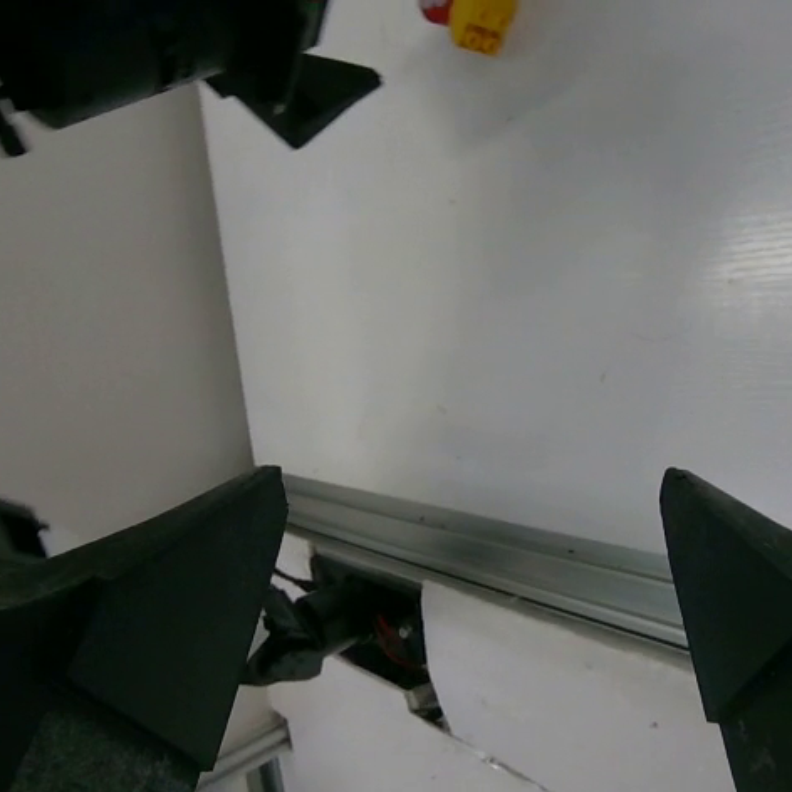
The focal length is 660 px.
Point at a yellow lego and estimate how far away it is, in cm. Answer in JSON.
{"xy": [479, 37], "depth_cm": 40.8}
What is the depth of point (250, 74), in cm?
34.4
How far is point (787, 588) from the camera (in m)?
0.084
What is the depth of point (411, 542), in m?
0.608
